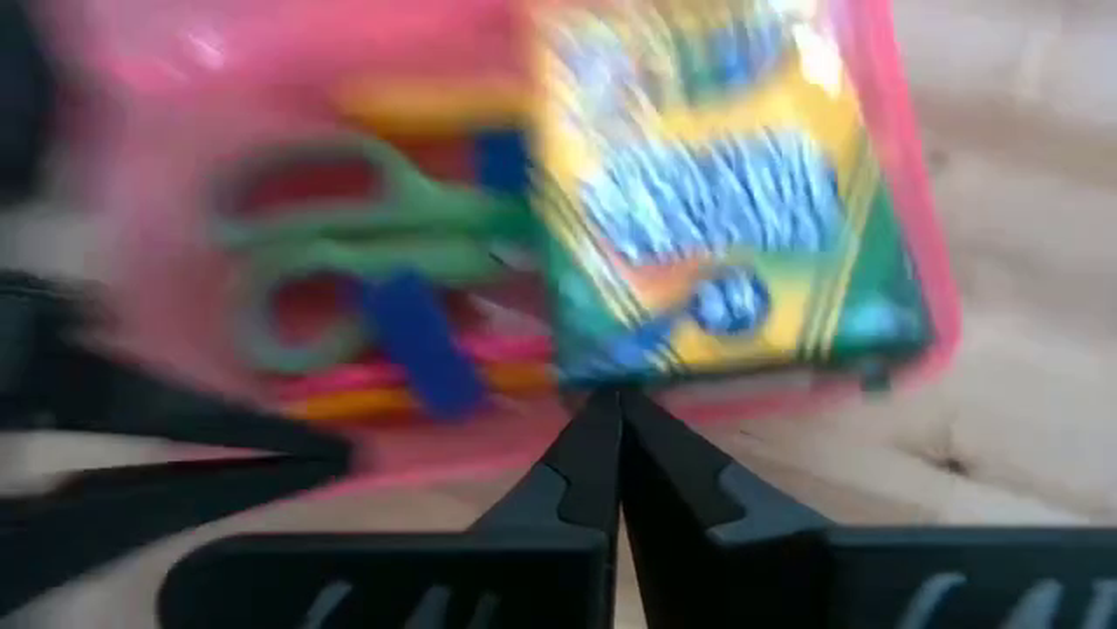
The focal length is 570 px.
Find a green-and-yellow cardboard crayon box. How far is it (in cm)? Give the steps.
Pixel: (730, 268)
Endpoints: (542, 196), (880, 174)
Size in pixels = sqrt((880 - 542)^2 + (196 - 174)^2) = 339 px
Actual size: about 6.9 cm
Distance = focal length * actual size / size in pixels = 570 * 6.9 / 339 = 11.6 cm
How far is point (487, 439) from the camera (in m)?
0.17
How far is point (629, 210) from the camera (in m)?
0.12
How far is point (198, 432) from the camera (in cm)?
14.4
